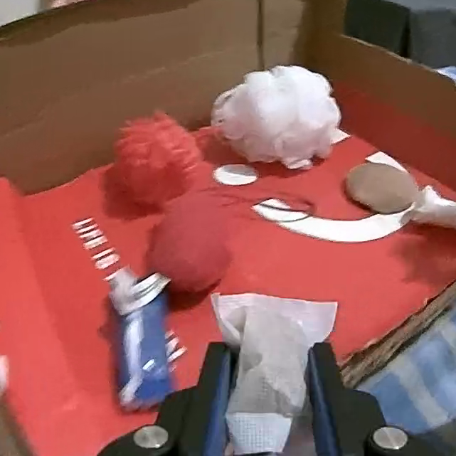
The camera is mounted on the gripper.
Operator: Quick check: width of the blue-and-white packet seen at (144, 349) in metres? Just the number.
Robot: 0.028
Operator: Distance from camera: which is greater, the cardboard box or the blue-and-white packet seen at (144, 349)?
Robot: cardboard box
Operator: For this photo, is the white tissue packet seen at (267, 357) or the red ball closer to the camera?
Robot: white tissue packet
